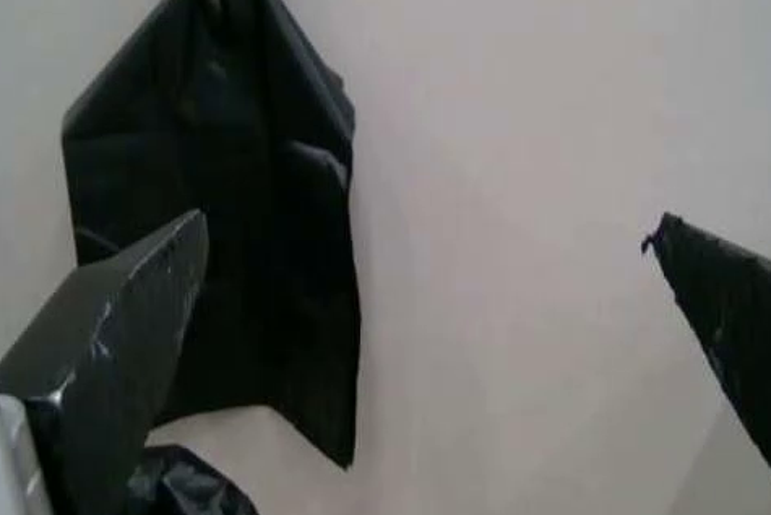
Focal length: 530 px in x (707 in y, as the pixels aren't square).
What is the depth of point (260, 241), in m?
0.54
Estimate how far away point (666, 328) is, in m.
0.56
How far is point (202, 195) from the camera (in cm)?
52.1
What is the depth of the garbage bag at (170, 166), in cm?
47.2
